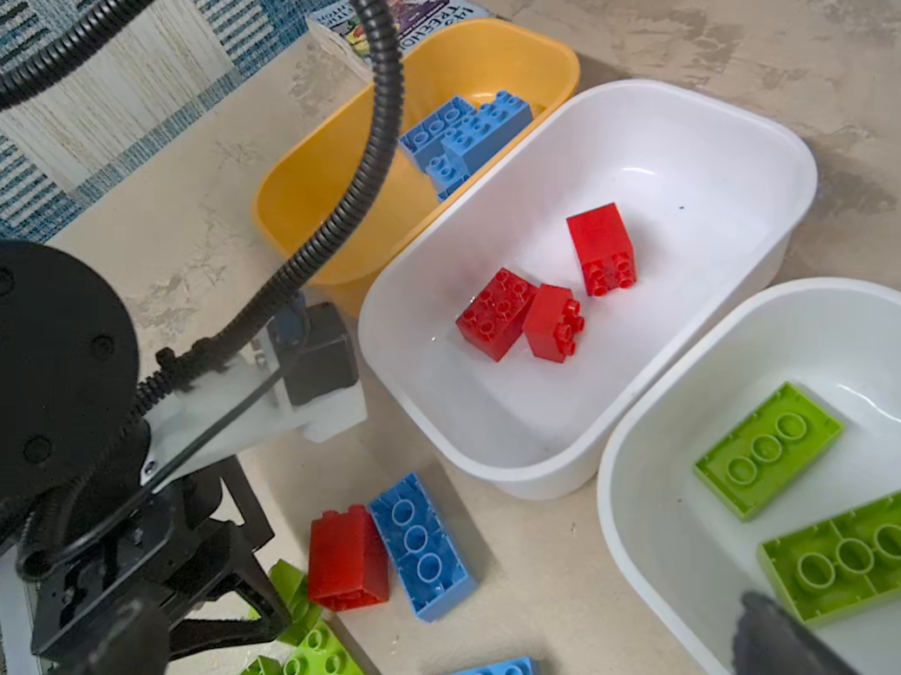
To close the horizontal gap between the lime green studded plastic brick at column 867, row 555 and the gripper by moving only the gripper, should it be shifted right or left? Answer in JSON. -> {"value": "right"}
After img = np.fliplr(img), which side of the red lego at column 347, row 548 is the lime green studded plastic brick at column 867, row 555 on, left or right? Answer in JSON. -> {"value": "left"}
